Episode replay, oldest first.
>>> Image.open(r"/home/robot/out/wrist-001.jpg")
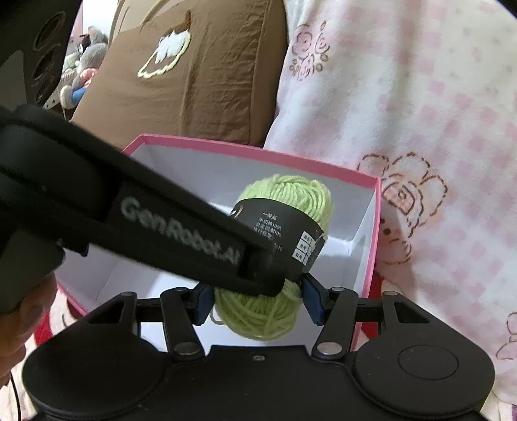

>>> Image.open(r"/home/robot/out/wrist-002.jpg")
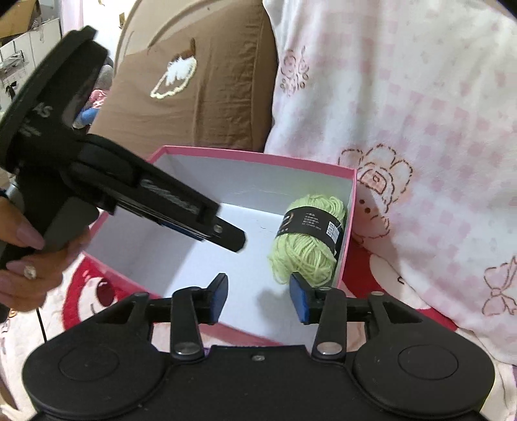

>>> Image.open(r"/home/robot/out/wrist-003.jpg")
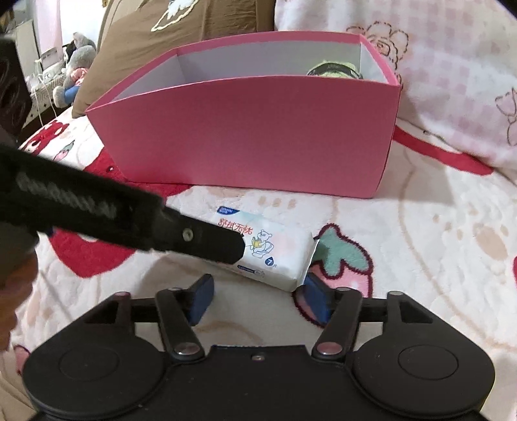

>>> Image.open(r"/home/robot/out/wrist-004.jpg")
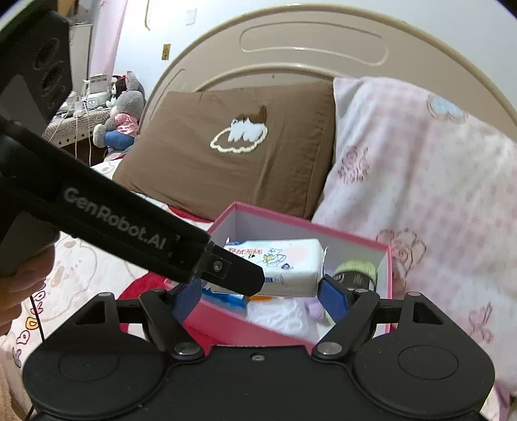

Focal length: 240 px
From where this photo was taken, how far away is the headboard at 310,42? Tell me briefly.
Roughly 16.5 inches.
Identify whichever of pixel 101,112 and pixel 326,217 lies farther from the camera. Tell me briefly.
Pixel 101,112 sits farther back.
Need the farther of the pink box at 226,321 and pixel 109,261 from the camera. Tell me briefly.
Pixel 109,261 is further.
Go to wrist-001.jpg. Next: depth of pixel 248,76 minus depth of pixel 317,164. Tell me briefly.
Pixel 248,76 is 2.2 inches farther back.
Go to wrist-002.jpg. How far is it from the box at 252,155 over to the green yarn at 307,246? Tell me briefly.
Just about 5.2 inches.
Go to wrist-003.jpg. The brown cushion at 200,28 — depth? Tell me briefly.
Somewhere near 12.3 inches.
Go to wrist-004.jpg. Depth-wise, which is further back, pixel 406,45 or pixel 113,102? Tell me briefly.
Probably pixel 113,102.
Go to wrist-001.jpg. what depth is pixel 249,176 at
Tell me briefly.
Roughly 9.9 inches.
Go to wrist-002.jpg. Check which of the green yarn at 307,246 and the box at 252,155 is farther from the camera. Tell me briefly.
The more distant is the box.
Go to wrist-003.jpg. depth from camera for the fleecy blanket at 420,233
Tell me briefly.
Roughly 6.4 inches from the viewpoint.
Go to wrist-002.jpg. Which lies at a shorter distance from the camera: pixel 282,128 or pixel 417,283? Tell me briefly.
I'd say pixel 417,283.
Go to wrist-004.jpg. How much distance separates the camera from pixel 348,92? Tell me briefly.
Close to 15.0 inches.
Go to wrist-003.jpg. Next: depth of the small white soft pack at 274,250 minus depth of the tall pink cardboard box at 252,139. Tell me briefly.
Just about -1.6 inches.
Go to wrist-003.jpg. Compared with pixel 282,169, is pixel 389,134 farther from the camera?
no
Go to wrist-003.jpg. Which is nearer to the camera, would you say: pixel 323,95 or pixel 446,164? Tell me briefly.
The nearer one is pixel 323,95.
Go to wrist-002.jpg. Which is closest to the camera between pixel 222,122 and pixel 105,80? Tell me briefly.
Pixel 222,122, it seems.
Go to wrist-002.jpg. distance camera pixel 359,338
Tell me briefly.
About 8.9 inches.
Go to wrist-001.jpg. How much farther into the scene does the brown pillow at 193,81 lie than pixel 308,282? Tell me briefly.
Estimated 6.1 inches.
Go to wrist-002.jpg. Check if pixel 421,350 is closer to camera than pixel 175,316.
yes
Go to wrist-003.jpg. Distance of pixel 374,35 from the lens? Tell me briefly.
About 8.8 inches.
